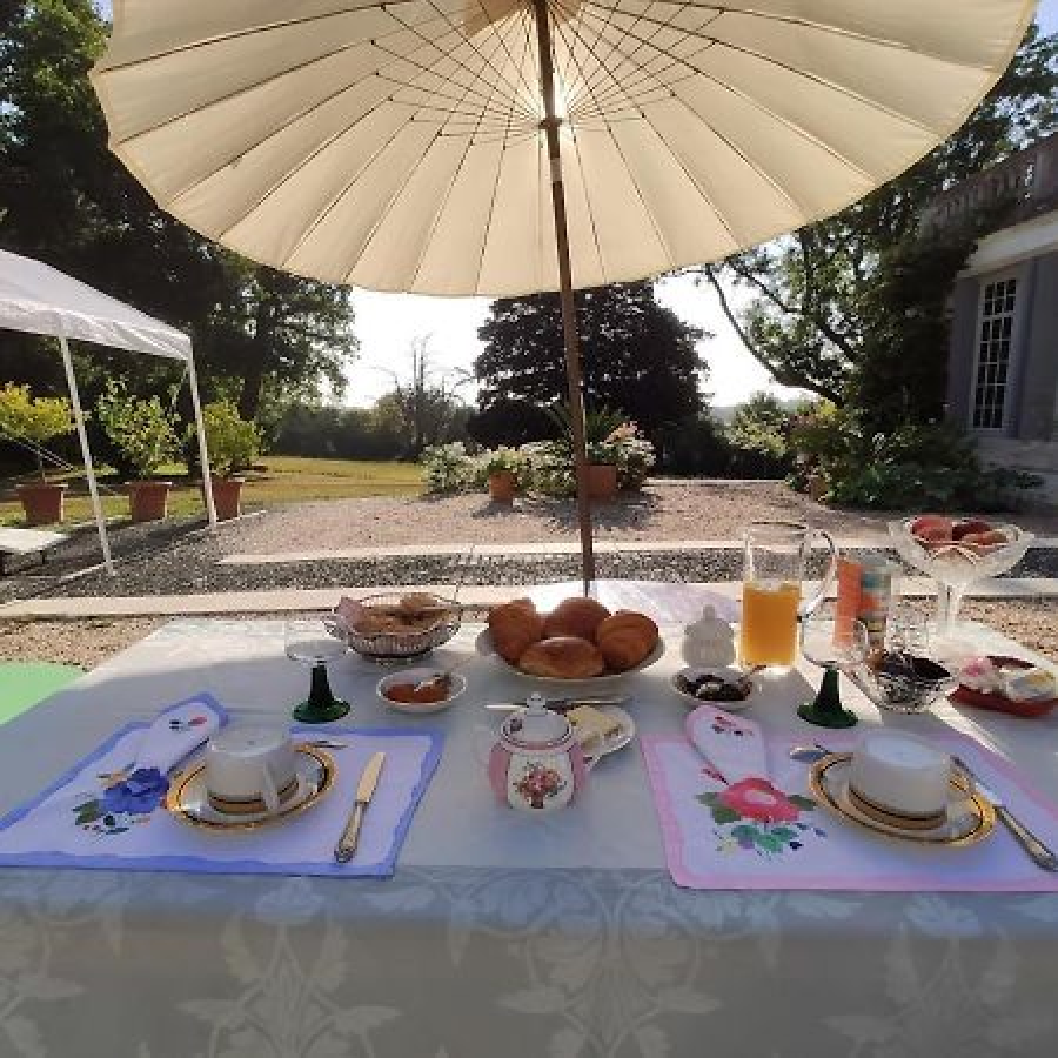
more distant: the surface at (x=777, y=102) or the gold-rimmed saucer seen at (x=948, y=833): The surface at (x=777, y=102).
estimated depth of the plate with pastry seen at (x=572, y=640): 3.8ft.
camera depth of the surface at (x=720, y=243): 5.5ft.
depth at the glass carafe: 4.0ft.
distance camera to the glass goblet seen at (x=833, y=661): 3.7ft.
